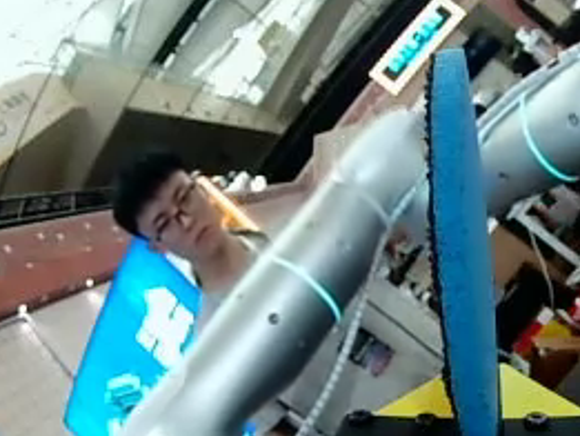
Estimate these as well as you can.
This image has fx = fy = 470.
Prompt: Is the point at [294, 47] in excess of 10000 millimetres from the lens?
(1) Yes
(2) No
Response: (2) No

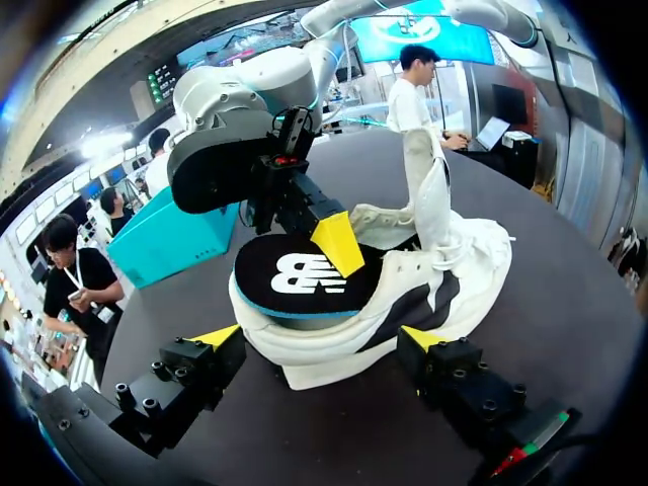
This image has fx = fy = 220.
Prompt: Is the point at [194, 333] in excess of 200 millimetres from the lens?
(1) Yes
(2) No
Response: (1) Yes

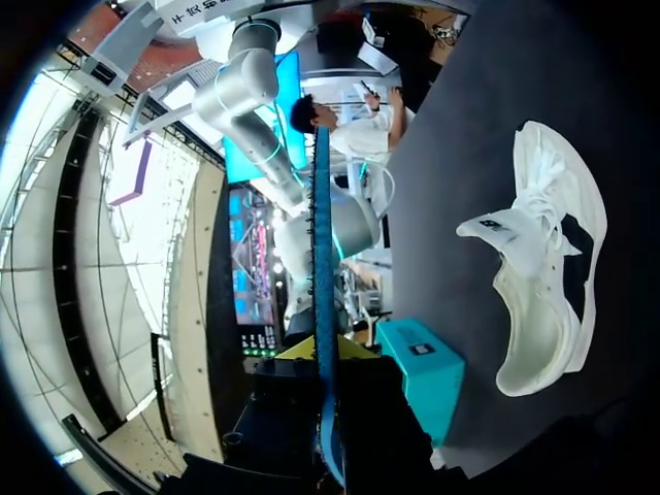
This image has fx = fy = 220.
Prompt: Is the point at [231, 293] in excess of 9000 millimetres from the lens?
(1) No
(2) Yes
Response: (1) No

